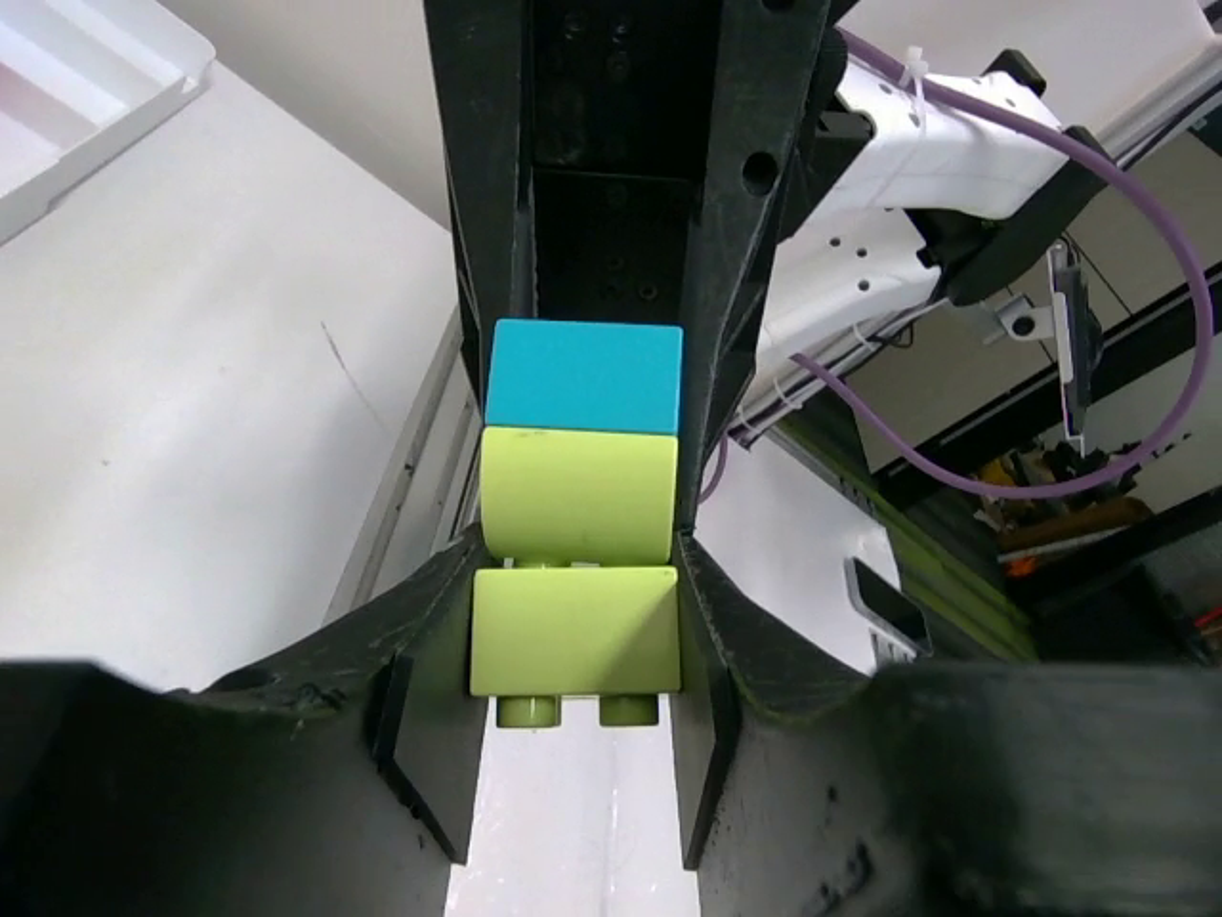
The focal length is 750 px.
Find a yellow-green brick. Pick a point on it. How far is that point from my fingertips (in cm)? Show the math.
Where the fingertips would meet: pixel (580, 549), depth ≈ 14.9 cm
Yellow-green brick: pixel (566, 495), depth ≈ 12.5 cm
Ahead = object depth − fingertip depth = 12.5 − 14.9 = -2.4 cm
Right of the fingertips ≈ -0.1 cm
Down from the fingertips ≈ -1.2 cm
Total distance = √(ahead² + right² + down²) = √((-2.4)² + (-0.1)² + (-1.2)²) = 2.7 cm
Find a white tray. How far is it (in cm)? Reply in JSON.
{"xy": [96, 71], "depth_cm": 51.2}
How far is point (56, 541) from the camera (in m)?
0.352
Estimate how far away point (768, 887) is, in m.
0.067
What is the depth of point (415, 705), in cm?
8.7
